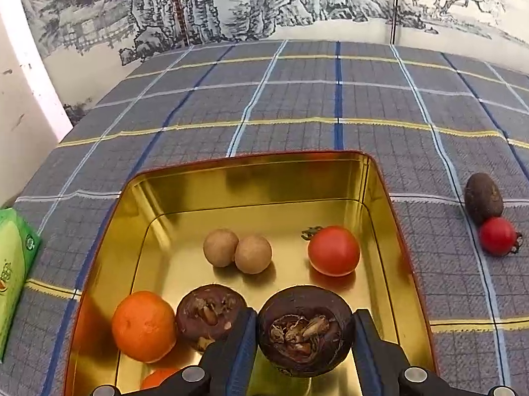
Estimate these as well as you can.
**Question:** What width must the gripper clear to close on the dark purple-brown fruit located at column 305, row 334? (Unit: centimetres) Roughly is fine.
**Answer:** I'd estimate 4 cm.

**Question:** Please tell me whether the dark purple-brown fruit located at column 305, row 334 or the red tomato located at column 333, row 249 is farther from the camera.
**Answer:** The farther one is the red tomato.

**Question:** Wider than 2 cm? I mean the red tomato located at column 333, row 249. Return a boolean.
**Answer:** true

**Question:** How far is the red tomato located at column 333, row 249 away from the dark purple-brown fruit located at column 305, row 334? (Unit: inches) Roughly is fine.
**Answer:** It comes to 3 in.

